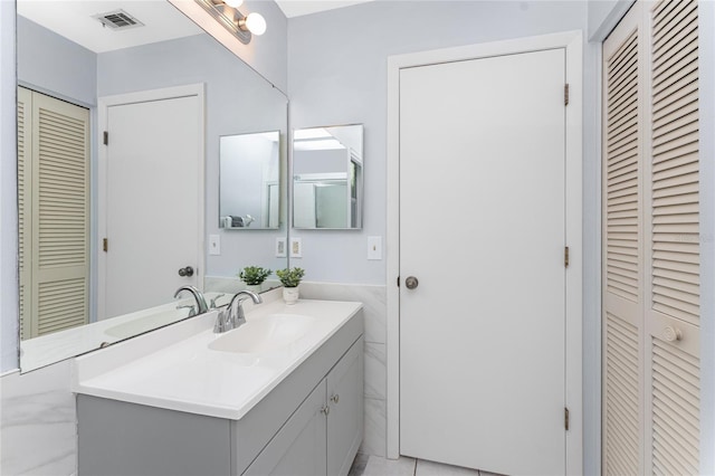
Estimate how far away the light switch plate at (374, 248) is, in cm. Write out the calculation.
Opposite edges: (375, 235), (374, 260)
Real size ~ 13.2 cm
Apparent size = sqrt((375 - 374)**2 + (260 - 235)**2) = 25 px
Focal length ~ 340 px
Depth = focal length * real size / apparent size = 340 * 13.2 / 25 = 179.5 cm
